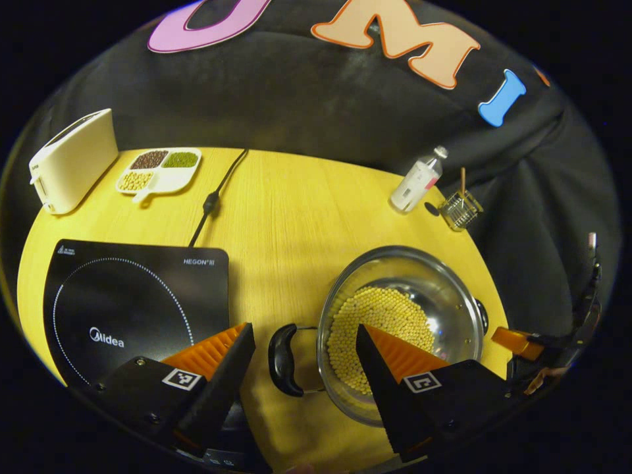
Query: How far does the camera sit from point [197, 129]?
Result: roughly 0.338 meters
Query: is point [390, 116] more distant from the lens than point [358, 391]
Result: yes
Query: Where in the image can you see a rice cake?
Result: not in view
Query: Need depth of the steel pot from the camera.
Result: roughly 0.244 meters
